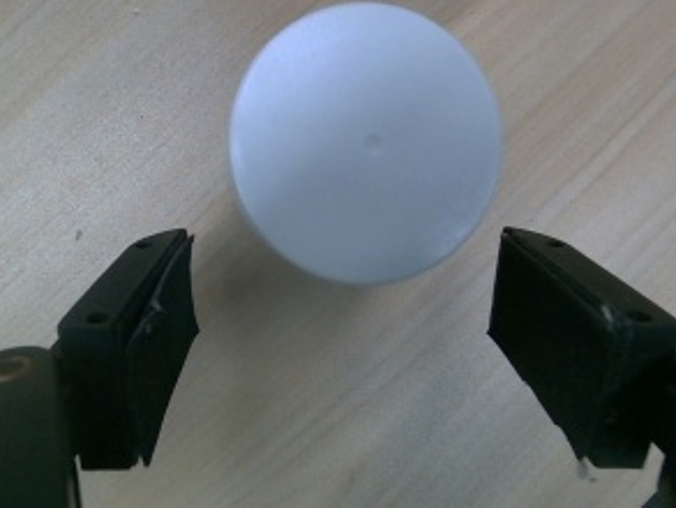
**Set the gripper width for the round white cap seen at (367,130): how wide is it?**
4.0 centimeters

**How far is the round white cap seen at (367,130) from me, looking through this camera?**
7.1 centimeters

